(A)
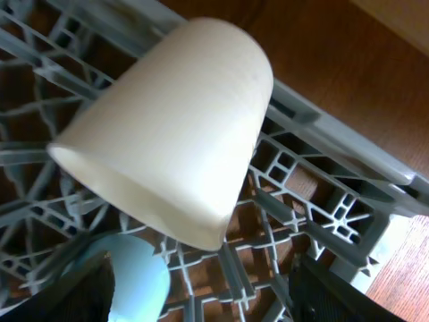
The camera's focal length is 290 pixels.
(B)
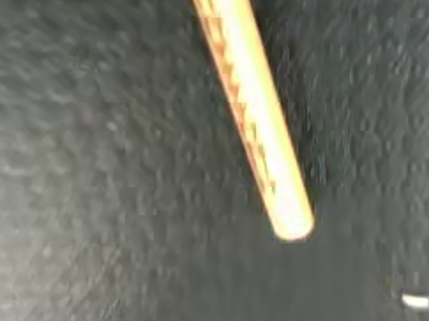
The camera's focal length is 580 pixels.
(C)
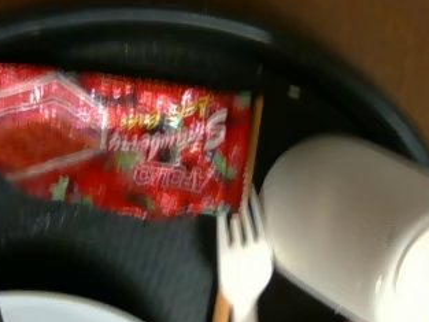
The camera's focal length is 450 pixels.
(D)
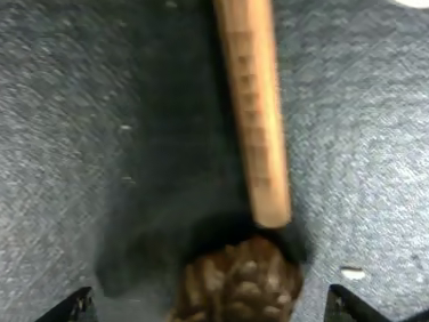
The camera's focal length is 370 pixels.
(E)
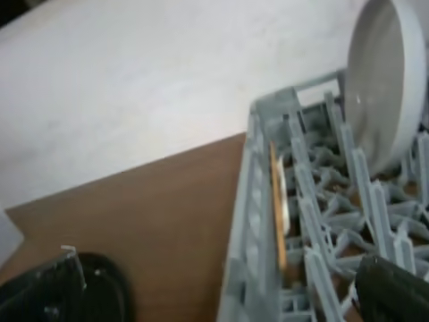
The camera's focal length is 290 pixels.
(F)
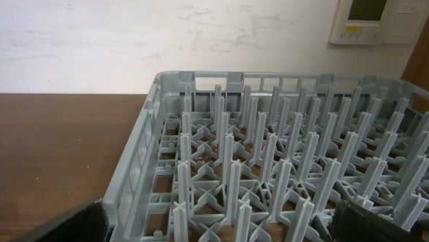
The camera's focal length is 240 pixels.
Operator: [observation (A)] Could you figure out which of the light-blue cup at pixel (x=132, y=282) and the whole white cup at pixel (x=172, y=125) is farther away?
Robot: The light-blue cup
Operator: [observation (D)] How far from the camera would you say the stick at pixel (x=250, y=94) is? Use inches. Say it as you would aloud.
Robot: Three inches
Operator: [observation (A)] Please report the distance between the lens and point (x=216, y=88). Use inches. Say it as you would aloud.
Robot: Four inches
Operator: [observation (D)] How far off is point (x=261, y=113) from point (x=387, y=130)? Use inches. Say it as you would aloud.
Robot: One inch
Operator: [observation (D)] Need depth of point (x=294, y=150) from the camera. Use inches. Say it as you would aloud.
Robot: Three inches
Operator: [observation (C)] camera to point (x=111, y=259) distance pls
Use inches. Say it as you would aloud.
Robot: Eight inches
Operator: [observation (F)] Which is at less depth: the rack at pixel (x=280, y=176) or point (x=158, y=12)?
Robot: The rack at pixel (x=280, y=176)
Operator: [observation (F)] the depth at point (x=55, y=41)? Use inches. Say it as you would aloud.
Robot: Twenty-one inches
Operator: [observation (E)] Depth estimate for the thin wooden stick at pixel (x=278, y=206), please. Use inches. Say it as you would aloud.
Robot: Thirteen inches
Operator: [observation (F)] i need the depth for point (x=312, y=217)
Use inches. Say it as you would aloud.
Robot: Eleven inches
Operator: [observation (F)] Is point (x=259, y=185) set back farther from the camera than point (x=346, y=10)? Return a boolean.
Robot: False
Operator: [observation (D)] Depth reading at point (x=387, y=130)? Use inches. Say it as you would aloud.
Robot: Three inches
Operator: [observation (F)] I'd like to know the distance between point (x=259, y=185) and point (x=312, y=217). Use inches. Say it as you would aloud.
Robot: Three inches
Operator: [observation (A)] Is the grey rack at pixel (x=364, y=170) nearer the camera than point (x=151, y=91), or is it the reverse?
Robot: Point (x=151, y=91)
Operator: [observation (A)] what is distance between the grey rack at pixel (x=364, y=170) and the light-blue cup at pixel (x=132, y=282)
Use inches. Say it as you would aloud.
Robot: Six inches
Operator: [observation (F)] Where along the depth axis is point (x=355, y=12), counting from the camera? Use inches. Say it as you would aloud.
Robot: Twenty-two inches
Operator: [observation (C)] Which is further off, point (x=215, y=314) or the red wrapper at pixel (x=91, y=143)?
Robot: Point (x=215, y=314)
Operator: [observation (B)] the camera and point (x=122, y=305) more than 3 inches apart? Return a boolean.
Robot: True
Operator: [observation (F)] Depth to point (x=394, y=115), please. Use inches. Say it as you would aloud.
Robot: Sixteen inches
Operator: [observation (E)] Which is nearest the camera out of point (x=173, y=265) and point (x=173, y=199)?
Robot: Point (x=173, y=265)
